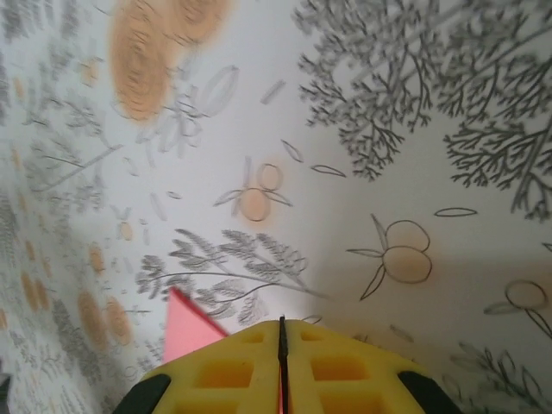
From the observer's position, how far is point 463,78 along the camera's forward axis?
6.3 centimetres

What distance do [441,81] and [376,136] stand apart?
1.7 cm

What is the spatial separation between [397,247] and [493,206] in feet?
0.071

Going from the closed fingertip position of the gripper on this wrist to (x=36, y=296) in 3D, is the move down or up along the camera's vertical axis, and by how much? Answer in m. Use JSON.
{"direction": "down", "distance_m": 0.045}

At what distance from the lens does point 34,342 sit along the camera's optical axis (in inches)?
13.48

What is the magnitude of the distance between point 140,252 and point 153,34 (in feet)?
0.309

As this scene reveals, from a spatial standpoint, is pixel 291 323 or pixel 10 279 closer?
pixel 291 323

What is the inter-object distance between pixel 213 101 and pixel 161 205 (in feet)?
0.174

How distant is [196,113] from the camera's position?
0.374 feet

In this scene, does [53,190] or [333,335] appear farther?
[53,190]

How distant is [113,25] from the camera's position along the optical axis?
136 mm

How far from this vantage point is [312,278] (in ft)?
0.313

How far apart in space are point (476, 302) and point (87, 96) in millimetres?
179

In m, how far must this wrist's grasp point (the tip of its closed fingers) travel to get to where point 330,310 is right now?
0.015

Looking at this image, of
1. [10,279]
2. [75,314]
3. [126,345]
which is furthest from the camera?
[10,279]

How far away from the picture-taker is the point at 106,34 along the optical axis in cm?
14.1

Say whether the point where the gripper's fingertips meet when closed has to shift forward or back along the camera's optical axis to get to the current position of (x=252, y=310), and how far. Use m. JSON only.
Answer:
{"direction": "forward", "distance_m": 0.021}

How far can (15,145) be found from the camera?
0.255m

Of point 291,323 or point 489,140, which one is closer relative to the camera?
point 489,140

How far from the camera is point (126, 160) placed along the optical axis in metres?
0.150

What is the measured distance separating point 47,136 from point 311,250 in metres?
0.199

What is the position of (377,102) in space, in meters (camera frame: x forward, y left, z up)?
(0.074, -0.022, 0.023)

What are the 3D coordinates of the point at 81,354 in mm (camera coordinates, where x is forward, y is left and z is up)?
(249, 148, -111)

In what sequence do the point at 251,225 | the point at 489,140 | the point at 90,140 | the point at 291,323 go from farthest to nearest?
the point at 90,140 > the point at 251,225 > the point at 291,323 > the point at 489,140

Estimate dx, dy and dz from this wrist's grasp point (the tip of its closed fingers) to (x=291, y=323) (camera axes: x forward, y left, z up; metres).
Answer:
(-0.007, -0.002, 0.006)

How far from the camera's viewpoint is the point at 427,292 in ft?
0.247

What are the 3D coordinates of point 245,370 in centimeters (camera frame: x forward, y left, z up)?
(7.0, 0.7, -3.4)
